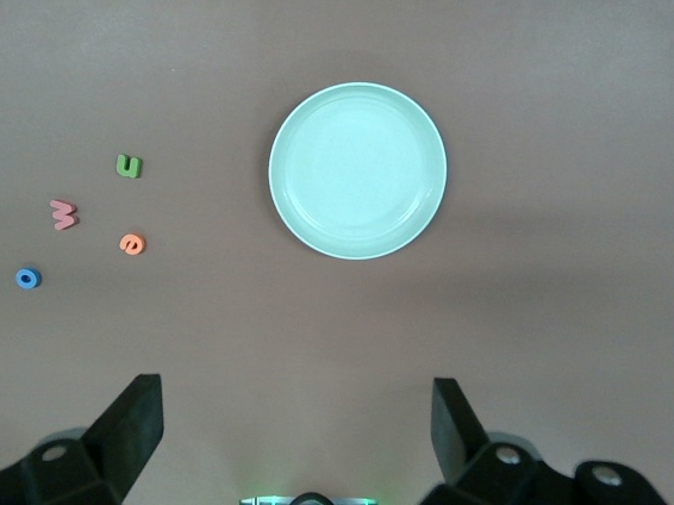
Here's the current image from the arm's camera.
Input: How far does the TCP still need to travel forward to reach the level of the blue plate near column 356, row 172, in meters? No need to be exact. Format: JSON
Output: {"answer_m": 0.38}
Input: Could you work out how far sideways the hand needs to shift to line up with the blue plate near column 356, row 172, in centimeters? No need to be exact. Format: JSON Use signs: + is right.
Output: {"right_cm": 4}
